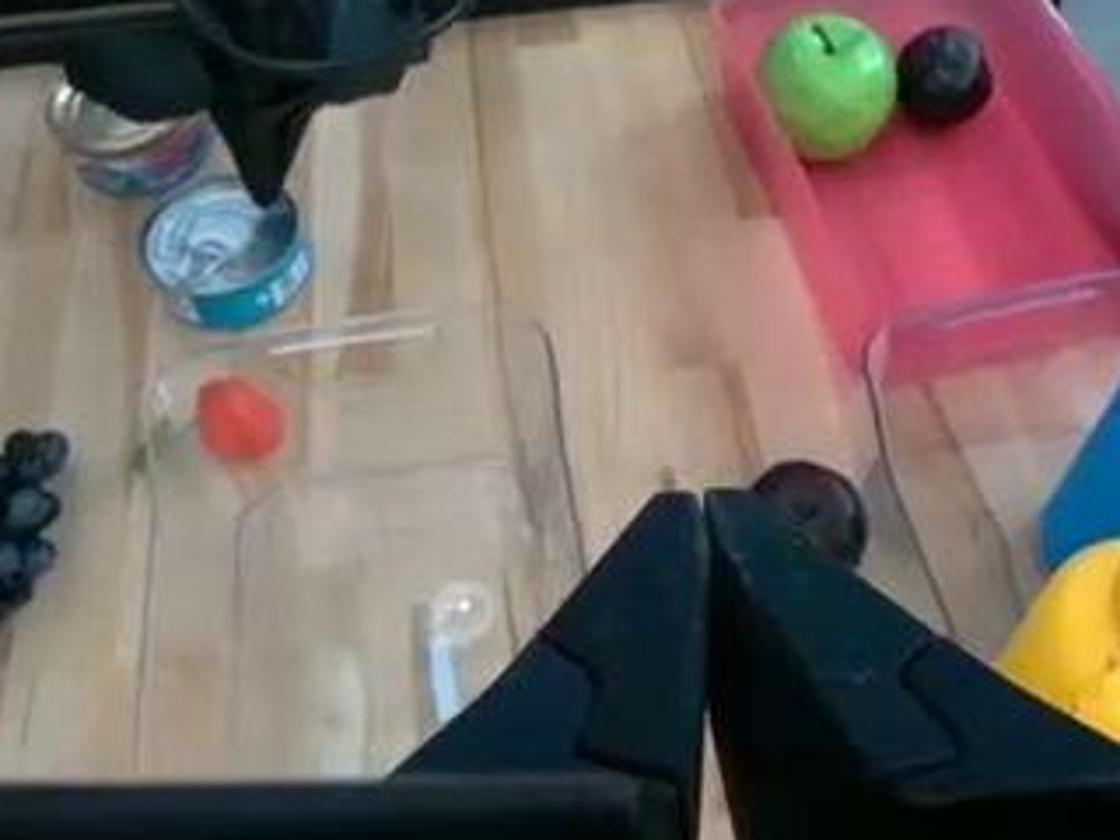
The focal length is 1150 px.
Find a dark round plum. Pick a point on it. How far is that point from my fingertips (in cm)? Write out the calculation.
Where the fingertips would meet: at (724, 552), depth: about 10.9 cm
Dark round plum: at (943, 57), depth: about 65.7 cm
Ahead = object depth - fingertip depth = 65.7 - 10.9 = 54.8 cm
Right of the fingertips: about 18.0 cm
Down from the fingertips: about -19.2 cm
Straight-line distance = sqrt(ahead^2 + right^2 + down^2) = sqrt(54.8^2 + 18.0^2 + (-19.2)^2) = 60.8 cm
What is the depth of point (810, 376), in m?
0.59
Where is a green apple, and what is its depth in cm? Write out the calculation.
Pixel: (824, 64)
Edge pixels: (792, 21), (869, 138)
Size in pixels = sqrt((869 - 792)^2 + (138 - 21)^2) = 140 px
Physical size: about 7.8 cm
Distance = focal length * physical size / size in pixels = 1150 * 7.8 / 140 = 64.1 cm
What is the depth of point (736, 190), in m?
0.67
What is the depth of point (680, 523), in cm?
9.6
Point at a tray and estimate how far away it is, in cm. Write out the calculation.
Pixel: (1027, 197)
Edge pixels: (764, 185), (1108, 88)
Size in pixels = sqrt((1108 - 764)^2 + (185 - 88)^2) = 357 px
Physical size: about 19.8 cm
Distance = focal length * physical size / size in pixels = 1150 * 19.8 / 357 = 63.8 cm
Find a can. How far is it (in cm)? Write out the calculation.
Pixel: (225, 246)
Edge pixels: (153, 278), (303, 228)
Size in pixels = sqrt((303 - 153)^2 + (278 - 228)^2) = 158 px
Physical size: about 8.0 cm
Distance = focal length * physical size / size in pixels = 1150 * 8.0 / 158 = 58.2 cm
